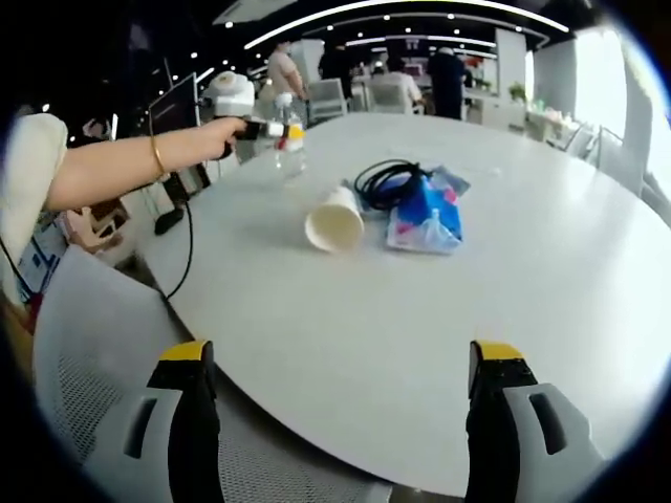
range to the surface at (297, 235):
33 cm
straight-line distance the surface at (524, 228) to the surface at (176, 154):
52 cm
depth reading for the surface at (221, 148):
27 cm
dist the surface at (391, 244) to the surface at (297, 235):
14 cm
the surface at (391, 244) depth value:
28 cm
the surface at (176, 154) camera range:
21 cm
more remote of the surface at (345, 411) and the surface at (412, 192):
the surface at (412, 192)
